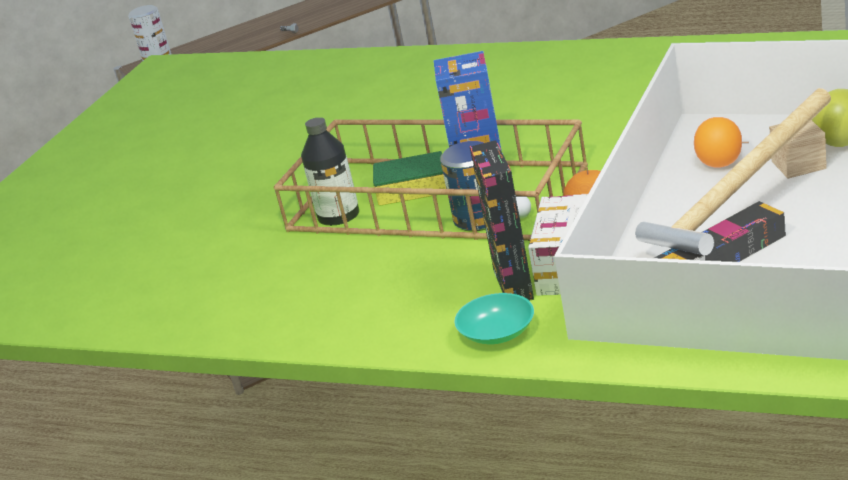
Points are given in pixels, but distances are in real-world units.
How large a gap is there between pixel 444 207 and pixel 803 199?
1.675 feet

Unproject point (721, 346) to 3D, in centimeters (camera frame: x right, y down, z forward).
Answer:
(34.5, 12.3, 156.1)

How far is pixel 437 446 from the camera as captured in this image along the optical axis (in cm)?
298.1

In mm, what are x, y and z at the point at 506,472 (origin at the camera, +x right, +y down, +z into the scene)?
(175, 494, 2863)

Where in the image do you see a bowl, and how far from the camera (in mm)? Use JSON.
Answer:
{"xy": [494, 318], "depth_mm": 1703}

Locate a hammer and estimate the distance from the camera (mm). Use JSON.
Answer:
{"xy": [688, 224], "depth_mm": 1693}

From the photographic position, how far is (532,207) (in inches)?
76.21

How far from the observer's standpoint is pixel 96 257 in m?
2.058

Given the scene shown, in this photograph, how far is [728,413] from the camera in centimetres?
289.1

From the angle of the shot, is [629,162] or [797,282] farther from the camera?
[629,162]

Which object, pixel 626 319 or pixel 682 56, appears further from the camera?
pixel 682 56

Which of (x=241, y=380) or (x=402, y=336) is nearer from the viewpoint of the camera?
(x=402, y=336)

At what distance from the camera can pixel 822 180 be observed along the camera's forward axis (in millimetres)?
1842

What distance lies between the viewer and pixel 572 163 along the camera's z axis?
76.68 inches

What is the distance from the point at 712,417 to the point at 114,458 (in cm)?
138.2

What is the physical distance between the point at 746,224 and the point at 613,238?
0.573 ft

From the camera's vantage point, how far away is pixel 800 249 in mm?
1708

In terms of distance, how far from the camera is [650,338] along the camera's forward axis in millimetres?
1594

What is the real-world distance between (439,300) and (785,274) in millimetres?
479
